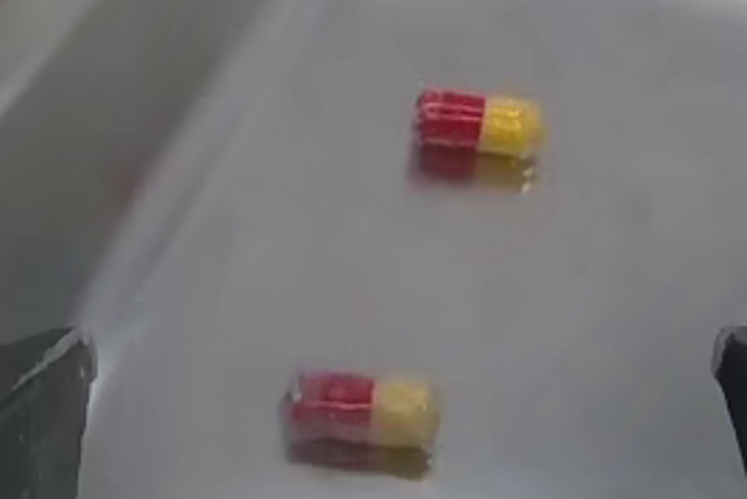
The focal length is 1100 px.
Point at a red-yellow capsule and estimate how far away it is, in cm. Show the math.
Pixel: (333, 408)
Endpoints: (285, 407), (438, 414)
Size in pixels = sqrt((438 - 285)^2 + (414 - 407)^2) = 153 px
Actual size: about 1.6 cm
Distance from the camera = focal length * actual size / size in pixels = 1100 * 1.6 / 153 = 11.5 cm
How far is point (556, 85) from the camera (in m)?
0.163
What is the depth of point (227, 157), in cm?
15.5
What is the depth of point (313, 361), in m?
0.132
